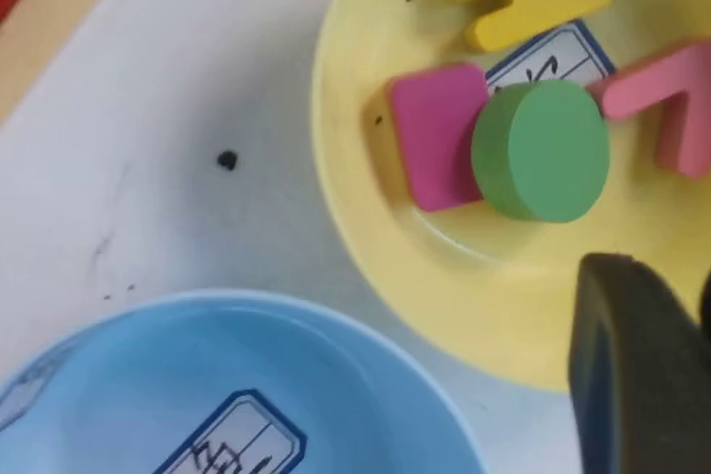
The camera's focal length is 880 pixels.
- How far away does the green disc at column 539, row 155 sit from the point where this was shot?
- Looks like 8.2 inches.
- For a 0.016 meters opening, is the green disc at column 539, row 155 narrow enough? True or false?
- False.
